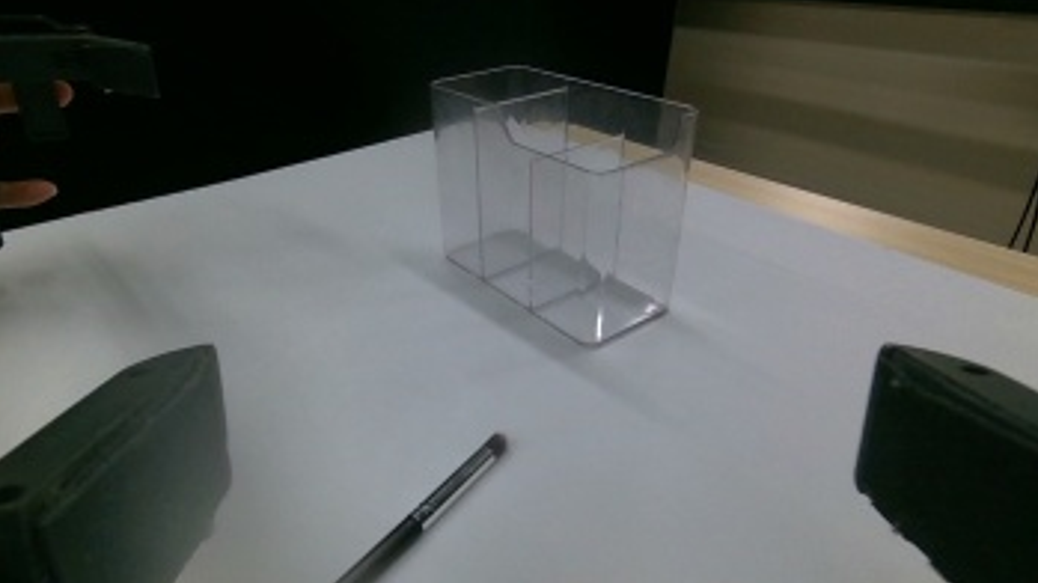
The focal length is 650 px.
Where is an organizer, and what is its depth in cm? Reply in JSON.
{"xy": [572, 197], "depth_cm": 26.6}
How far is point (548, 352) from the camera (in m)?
0.297
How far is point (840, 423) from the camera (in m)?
0.249
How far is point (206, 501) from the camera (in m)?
0.072
